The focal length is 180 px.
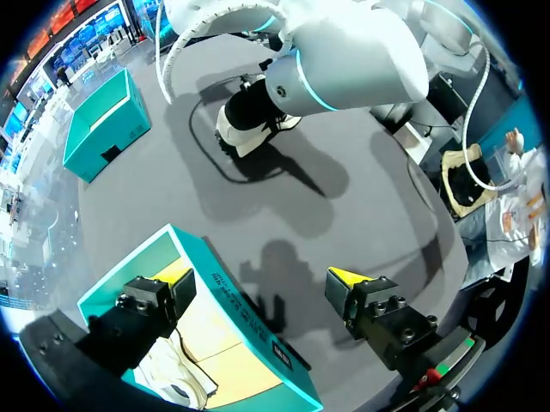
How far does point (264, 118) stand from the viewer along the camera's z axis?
0.277 meters

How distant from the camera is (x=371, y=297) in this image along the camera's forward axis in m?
0.064

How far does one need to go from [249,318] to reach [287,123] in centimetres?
43.8

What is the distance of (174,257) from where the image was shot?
0.985 ft

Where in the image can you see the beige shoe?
(172, 378)

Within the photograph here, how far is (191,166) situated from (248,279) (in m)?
0.289

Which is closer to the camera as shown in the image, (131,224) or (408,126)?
(131,224)

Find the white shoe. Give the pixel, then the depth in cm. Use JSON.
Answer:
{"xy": [247, 142], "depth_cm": 38.4}

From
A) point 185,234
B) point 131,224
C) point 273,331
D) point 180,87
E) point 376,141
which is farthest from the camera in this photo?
point 180,87

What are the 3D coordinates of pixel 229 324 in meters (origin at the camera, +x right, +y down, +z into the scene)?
(-0.048, 0.142, 0.181)

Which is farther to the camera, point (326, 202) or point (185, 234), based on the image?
point (326, 202)

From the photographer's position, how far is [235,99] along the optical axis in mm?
247

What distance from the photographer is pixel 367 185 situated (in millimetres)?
397

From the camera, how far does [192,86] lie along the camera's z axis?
0.508 m

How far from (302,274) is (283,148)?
11.22 inches

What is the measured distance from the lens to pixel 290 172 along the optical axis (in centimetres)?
40.1

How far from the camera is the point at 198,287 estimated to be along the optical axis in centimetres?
31.4

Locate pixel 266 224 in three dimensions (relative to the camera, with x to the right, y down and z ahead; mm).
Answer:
(-6, 38, 363)

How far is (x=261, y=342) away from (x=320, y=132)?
1.560ft
